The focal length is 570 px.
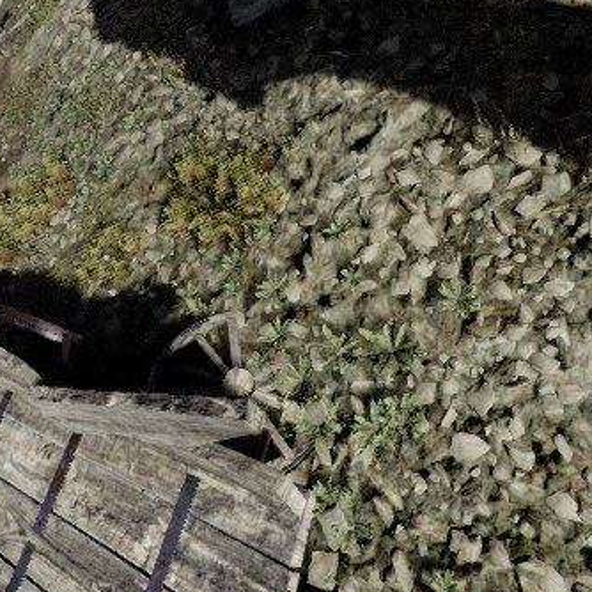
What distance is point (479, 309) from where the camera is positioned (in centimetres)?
352

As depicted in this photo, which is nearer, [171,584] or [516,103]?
[171,584]

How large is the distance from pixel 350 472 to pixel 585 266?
69.3 inches

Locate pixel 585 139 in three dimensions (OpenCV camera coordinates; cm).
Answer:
(175, -98, 354)

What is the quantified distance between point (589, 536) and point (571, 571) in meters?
0.18

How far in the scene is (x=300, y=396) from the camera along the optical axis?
3.78m

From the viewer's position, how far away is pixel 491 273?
3558 mm

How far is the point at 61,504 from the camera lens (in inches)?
133

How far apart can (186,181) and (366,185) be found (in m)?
1.57

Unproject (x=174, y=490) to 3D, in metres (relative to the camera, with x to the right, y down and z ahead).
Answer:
(-0.64, 0.96, 3.08)

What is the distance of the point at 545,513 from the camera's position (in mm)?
3151

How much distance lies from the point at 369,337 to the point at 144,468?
4.97 feet

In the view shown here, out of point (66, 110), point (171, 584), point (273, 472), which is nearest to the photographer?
point (273, 472)

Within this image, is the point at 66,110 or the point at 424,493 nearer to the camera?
the point at 424,493

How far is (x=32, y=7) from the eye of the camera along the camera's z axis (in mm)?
7021

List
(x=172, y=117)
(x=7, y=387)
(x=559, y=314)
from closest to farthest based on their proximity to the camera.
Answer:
(x=559, y=314) → (x=7, y=387) → (x=172, y=117)

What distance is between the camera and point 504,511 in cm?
322

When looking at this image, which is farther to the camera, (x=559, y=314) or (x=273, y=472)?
(x=559, y=314)

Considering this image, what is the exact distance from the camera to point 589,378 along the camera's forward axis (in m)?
3.23

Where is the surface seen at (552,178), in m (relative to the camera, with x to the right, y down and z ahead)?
(1.52, -0.73, 3.51)

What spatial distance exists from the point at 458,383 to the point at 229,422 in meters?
1.63

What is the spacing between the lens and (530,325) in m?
3.40

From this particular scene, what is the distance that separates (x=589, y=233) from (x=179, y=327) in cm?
279
